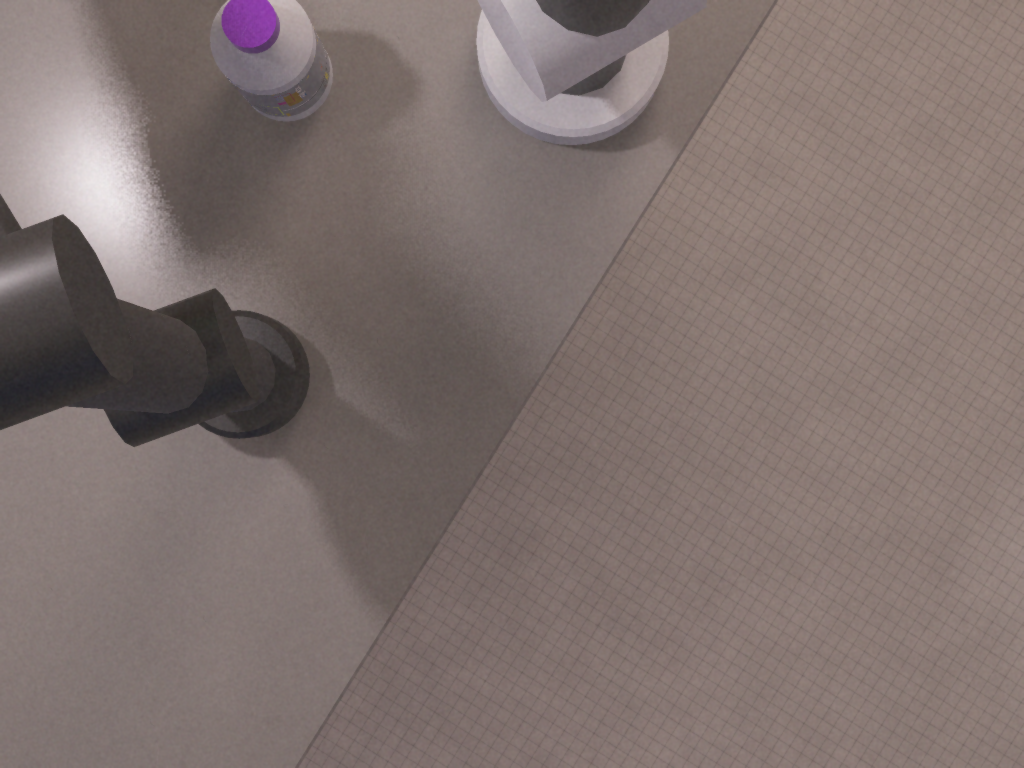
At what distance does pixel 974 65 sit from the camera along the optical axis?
5.214 ft

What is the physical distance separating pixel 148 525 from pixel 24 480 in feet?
0.275

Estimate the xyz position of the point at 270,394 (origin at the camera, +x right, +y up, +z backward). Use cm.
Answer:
(-14.7, -0.6, -85.0)

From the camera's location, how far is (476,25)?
88.8cm

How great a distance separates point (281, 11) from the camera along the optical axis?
78.2 cm

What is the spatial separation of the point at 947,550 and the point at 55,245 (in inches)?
52.29

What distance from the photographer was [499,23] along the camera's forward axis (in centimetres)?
73.9

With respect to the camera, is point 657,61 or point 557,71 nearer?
point 557,71

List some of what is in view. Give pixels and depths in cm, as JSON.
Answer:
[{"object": "bottle", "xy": [272, 57], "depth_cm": 78.1}]

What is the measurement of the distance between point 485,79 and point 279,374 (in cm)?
22.1

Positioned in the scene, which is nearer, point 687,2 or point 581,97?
point 687,2

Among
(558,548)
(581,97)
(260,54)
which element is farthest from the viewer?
(558,548)

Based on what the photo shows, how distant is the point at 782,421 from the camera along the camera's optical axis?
5.196 ft

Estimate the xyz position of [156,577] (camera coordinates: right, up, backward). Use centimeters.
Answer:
(-22.5, -12.3, -88.3)

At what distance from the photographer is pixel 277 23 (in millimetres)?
765

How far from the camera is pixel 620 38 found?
0.713 m

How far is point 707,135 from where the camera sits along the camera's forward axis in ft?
5.211

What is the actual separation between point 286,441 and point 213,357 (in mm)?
228
